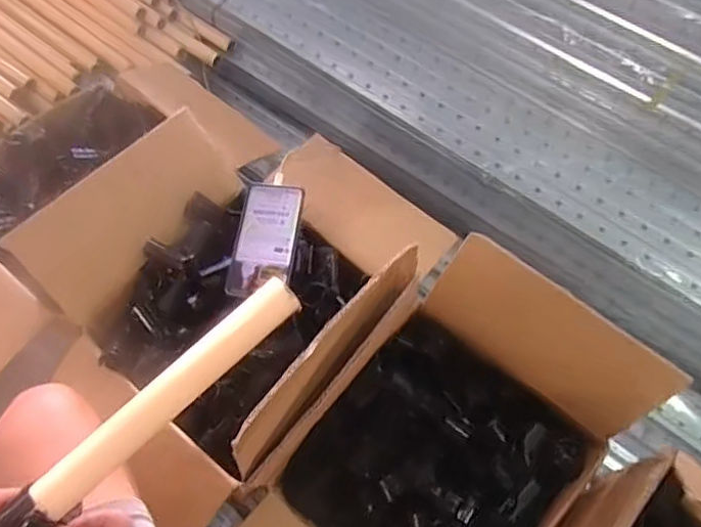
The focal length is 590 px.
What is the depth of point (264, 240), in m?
0.743
